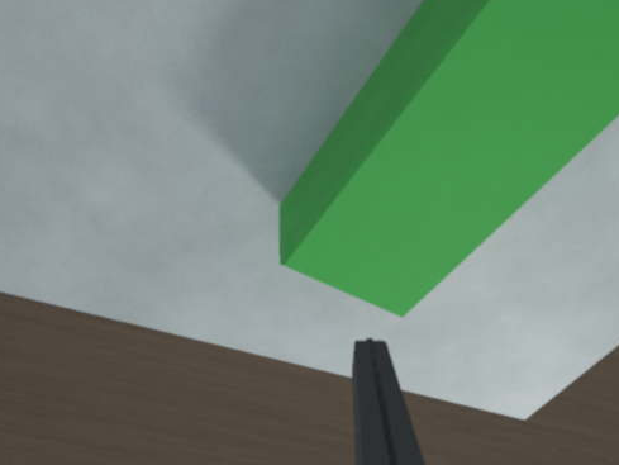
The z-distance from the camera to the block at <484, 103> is 13.9 centimeters.
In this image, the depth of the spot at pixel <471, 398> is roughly 29.8 centimeters.
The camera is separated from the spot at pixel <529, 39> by 12.9 centimeters.
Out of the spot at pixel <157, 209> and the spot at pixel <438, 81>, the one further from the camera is the spot at pixel <157, 209>.
